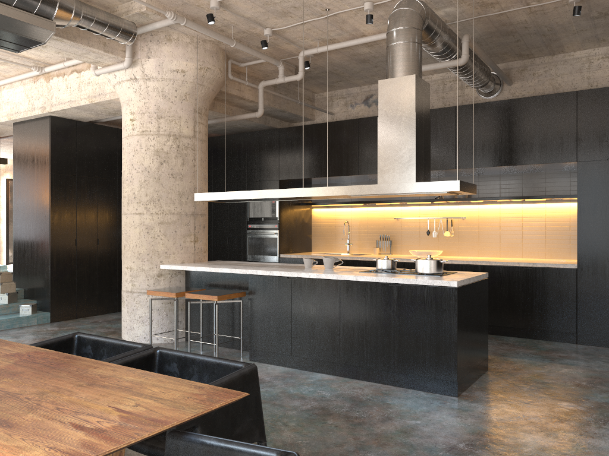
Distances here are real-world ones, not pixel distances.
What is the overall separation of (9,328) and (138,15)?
452cm

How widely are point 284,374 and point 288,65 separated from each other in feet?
15.2

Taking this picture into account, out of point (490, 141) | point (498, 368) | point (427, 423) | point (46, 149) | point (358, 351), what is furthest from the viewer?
point (46, 149)

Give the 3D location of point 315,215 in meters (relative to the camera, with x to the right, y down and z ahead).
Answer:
(0.20, -0.23, 9.46)

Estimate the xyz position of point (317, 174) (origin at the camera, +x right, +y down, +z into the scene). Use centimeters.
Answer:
(20, -84, 824)

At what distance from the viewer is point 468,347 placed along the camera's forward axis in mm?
4564

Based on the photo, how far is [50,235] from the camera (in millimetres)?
7649

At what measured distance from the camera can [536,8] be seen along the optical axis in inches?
227

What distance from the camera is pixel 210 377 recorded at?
2611mm

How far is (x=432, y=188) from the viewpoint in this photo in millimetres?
4619

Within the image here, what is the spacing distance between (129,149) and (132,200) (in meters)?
0.64

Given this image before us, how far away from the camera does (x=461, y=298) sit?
14.4 ft

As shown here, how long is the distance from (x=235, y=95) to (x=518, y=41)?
389 centimetres

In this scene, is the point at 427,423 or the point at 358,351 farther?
the point at 358,351

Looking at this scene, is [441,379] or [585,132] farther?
[585,132]

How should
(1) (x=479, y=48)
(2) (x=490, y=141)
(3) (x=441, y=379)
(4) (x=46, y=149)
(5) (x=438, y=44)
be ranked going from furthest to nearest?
(4) (x=46, y=149) > (2) (x=490, y=141) > (1) (x=479, y=48) > (5) (x=438, y=44) > (3) (x=441, y=379)

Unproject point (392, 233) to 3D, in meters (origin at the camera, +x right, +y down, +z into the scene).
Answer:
(1.45, 0.09, 8.64)

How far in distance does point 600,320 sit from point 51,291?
7284 millimetres

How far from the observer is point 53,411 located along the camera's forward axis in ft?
5.88

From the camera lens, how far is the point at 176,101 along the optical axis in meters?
6.37

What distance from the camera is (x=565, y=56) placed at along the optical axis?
726 centimetres

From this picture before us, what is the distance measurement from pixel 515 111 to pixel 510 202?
4.98 ft

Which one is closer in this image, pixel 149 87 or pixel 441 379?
pixel 441 379
